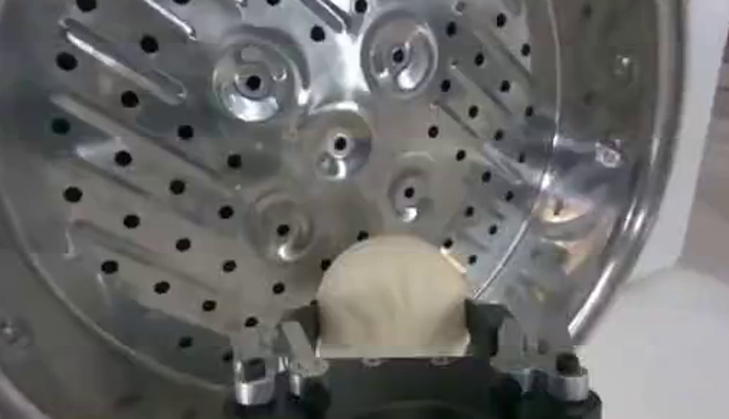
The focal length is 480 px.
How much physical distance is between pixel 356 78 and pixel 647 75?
139mm

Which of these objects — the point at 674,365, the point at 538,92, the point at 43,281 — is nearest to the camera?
the point at 43,281

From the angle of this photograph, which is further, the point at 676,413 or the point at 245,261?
the point at 676,413

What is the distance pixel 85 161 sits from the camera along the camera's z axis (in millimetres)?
191

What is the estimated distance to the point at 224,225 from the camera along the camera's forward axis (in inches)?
8.81

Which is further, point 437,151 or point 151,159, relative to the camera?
point 437,151

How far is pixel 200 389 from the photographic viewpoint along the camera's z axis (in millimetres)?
239

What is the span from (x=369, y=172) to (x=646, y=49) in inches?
5.62

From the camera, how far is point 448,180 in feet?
0.873

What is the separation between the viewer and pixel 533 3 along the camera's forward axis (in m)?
0.249

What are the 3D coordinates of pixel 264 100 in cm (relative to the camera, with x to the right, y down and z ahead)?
(-4.4, -4.8, 21.1)

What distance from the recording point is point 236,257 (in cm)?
23.2

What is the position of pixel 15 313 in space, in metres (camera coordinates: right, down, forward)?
(-0.121, 0.036, 0.167)

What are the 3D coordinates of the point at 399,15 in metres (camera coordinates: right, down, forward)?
(0.017, -0.091, 0.222)

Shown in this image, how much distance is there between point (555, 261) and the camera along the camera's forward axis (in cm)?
27.5

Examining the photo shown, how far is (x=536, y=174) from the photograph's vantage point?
0.943 feet

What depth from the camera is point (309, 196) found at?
0.236 m

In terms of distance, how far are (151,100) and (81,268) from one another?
0.255 feet

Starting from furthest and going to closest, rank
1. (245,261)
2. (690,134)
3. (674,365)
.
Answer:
(690,134) → (674,365) → (245,261)

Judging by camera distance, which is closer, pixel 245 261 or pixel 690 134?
pixel 245 261

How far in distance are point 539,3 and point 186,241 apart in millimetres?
217

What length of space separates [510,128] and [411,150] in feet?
0.213
